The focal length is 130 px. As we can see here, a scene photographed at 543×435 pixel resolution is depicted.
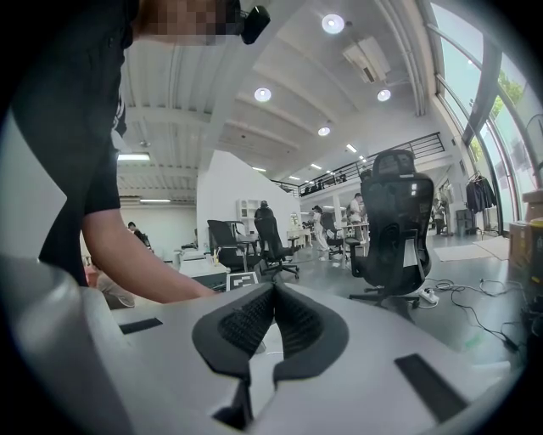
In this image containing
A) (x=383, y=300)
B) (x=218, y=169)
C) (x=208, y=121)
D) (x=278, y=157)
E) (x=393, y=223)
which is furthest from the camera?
(x=278, y=157)

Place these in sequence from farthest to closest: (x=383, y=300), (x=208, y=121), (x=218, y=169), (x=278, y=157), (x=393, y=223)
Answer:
(x=278, y=157)
(x=218, y=169)
(x=208, y=121)
(x=383, y=300)
(x=393, y=223)

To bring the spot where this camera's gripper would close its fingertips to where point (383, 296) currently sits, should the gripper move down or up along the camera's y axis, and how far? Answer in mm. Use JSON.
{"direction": "down", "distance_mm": 585}

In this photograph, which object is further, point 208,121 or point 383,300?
point 208,121

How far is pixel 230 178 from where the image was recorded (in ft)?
13.34

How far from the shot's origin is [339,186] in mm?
5678

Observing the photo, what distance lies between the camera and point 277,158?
26.888 ft

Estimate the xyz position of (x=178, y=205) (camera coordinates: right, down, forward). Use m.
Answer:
(-3.799, -0.594, 4.474)

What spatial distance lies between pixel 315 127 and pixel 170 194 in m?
7.39

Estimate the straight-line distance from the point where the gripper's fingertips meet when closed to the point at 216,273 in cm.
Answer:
118.2

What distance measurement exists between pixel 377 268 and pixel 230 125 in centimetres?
667.5

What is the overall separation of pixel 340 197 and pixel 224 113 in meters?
6.13

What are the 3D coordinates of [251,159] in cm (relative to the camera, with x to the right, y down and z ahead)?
(-131.8, -361.8, 722.8)

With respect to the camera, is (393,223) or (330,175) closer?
(393,223)

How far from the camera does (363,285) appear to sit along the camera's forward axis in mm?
1407

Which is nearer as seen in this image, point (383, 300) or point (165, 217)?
point (383, 300)

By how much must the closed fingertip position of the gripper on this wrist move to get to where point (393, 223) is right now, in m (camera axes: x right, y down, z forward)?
(0.727, -0.035, 0.509)

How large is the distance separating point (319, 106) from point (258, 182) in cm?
454.4

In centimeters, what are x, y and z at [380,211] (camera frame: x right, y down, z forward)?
(63.6, -5.3, 64.1)

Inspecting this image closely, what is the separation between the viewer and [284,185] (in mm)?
7774

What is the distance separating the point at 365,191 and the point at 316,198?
640.7 centimetres

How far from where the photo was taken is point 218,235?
64.12 inches

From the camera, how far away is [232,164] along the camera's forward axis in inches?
164.04

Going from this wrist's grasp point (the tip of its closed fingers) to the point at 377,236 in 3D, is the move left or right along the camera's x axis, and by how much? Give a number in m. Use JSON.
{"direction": "right", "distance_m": 0.664}

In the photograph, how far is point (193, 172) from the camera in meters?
3.12

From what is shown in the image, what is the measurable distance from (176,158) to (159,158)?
1.463ft

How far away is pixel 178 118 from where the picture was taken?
4.473 feet
